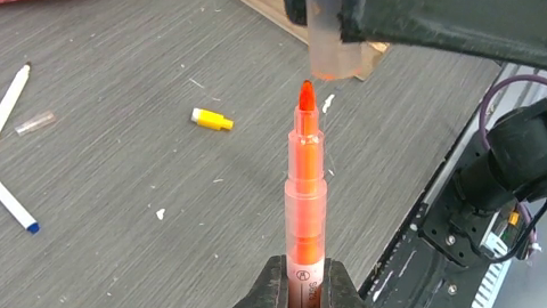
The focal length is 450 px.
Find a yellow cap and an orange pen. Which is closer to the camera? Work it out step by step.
Yellow cap: at (207, 119), depth ≈ 44.8 cm
Orange pen: at (305, 187), depth ≈ 10.1 cm
Compare the depths: 10.1 < 44.8
Closer: orange pen
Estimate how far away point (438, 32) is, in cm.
8.3
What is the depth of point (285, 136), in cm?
48.6
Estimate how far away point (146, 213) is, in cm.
40.1
